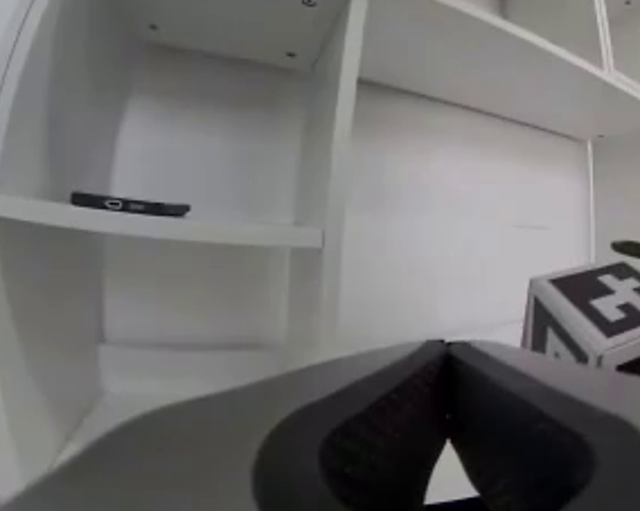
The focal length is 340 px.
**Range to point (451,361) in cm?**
10.3 cm or so.

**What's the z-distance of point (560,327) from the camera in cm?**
Depth: 12.9 cm.

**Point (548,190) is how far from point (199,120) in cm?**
Close to 65.6 cm.

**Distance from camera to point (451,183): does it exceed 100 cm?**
No

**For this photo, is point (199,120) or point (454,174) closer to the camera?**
Closer: point (199,120)

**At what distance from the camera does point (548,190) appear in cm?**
58.7 cm.

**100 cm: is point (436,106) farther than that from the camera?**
No

